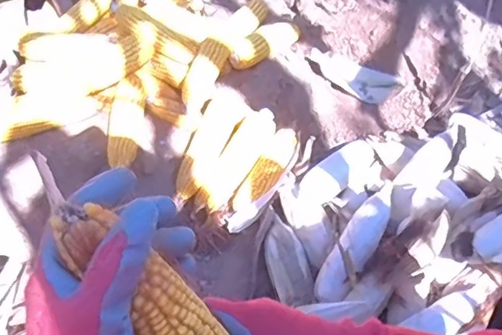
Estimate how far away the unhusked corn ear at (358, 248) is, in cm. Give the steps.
Edges: (392, 185), (321, 302)
Real size ~ 20.7 cm
Size in the image = sqrt((392 - 321)**2 + (302 - 185)**2) = 137 px
Focal length ~ 520 px
Distance = focal length * real size / size in the image = 520 * 20.7 / 137 = 78.6 cm
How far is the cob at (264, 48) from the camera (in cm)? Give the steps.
Edges: (229, 62), (297, 26)
Real size ~ 14.5 cm
Size in the image = sqrt((297 - 229)**2 + (62 - 26)**2) = 77 px
Distance = focal length * real size / size in the image = 520 * 14.5 / 77 = 97.9 cm
